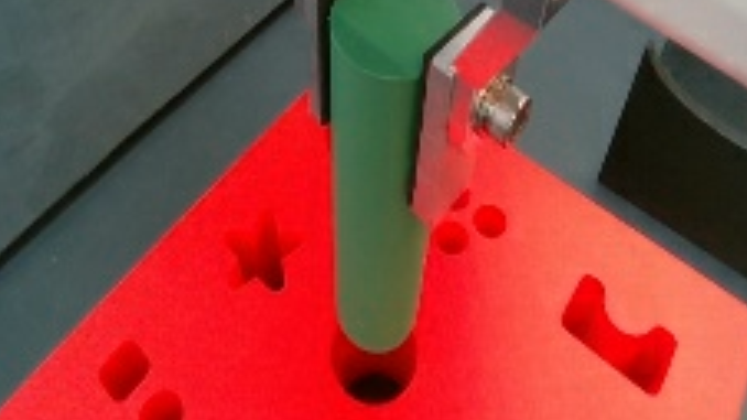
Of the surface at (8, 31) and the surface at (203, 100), the surface at (203, 100) is lower.
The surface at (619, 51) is 0.0cm above the table.
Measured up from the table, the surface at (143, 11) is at 4.1cm.
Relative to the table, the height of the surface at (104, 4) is 5.1cm.
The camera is 24.1cm above the table.
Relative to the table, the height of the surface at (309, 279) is 5.0cm.
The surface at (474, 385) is 5.0cm above the table.
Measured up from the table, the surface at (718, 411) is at 5.0cm.
